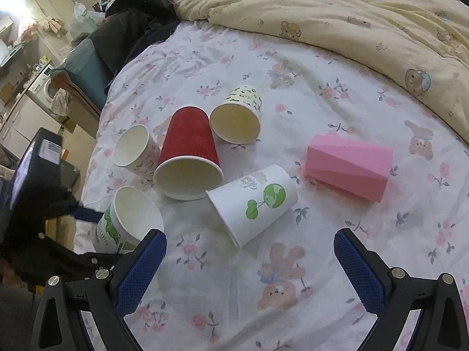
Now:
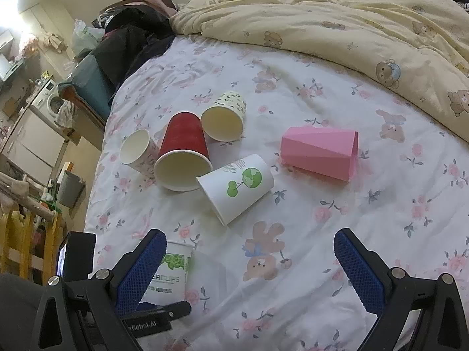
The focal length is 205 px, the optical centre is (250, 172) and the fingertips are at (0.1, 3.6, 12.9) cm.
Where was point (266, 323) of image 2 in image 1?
out of view
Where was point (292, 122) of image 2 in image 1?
[315, 126]
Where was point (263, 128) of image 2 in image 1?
[282, 131]
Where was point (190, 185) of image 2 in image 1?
[195, 194]
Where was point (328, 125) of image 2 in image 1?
[354, 134]
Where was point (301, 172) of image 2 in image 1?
[325, 187]
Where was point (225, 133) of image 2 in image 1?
[239, 135]
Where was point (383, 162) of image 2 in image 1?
[412, 181]
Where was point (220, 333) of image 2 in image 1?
out of view
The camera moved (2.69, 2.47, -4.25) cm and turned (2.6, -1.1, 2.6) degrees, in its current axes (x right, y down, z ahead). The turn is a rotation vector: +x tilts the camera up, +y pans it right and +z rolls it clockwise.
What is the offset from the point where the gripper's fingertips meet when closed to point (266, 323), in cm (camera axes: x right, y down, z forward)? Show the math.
In image 1: out of view, so can't triangulate
Depth by eye ≈ 17.7 cm
Right of the camera ≈ 1.7 cm
Down from the camera ≈ 16.4 cm
Offset = (right, down, depth) − fingertips = (1.7, 16.4, 17.7) − (0.1, 3.6, 12.9) = (1.6, 12.8, 4.8) cm
Between the fingers? no
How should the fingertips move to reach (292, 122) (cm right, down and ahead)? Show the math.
In image 1: (315, 126)
Lens distortion: small
Without the rotation = (315, 126) rotated by (-2.6, 1.1, -2.6) degrees = (317, 132)
Disparity in x = 317 − 292 = 25 px
Pixels from centre = 317 − 250 = 67 px
Depth = (focal length × move right − pixels from centre × move ahead) ÷ disparity = (205 × 2.69 − 67 × (-4.25)) ÷ 25 = (551.45 − (-284.75)) ÷ 25 = 836.2 ÷ 25 = 33.4 cm
Right of the camera ≈ 7.2 cm
Down from the camera ≈ -8.6 cm
Offset = (right, down, depth) − fingertips = (7.2, -8.6, 33.4) − (0.1, 3.6, 12.9) = (7.1, -12.2, 20.5) cm
Between the fingers? no
